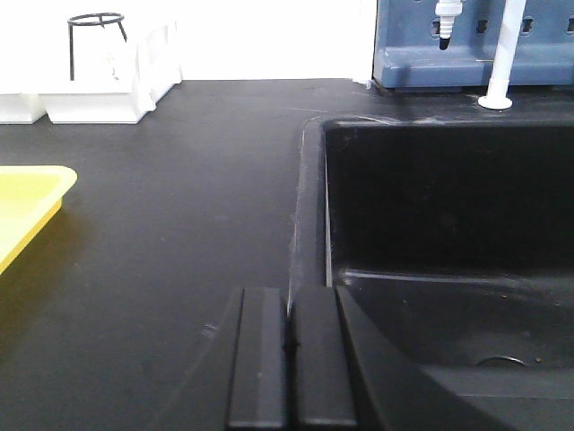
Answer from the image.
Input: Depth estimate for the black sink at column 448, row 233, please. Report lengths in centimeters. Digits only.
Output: 68.6
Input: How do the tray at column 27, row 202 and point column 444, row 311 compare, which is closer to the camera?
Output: tray at column 27, row 202
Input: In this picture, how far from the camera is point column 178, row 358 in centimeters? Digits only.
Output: 28.9
